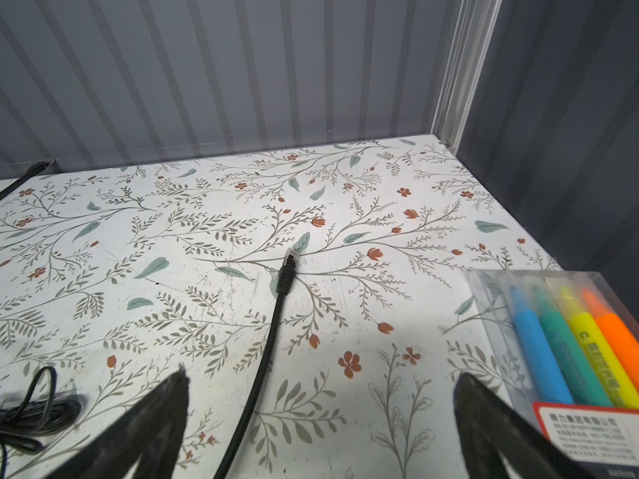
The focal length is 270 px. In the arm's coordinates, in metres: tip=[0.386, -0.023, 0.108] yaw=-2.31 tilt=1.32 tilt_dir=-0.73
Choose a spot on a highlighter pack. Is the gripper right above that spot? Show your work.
Highlighter pack: pixel (584, 376)
Spot straight below the gripper: (322, 459)
Gap right in the picture ≈ 0.164 m
Gap up in the picture ≈ 0.032 m
Picture right, in the arm's axes = (cos(yaw), sin(yaw)) = (cos(-2.31), sin(-2.31)) = (-0.674, -0.739)
Picture up, in the arm's axes = (-sin(yaw), cos(yaw)) = (0.739, -0.674)
Move = gap right × picture right + gap up × picture up = 0.164 × (-0.674, -0.739) + 0.032 × (0.739, -0.674) = (-0.087, -0.143) m
New position = tip + move = (0.386, -0.023) + (-0.087, -0.143) = (0.299, -0.166) m
Distance to move = √((-0.087)² + (-0.143)²) = 0.167 m
Lined up (within 0.02 m)? 0.167 ≥ 0.02, so no
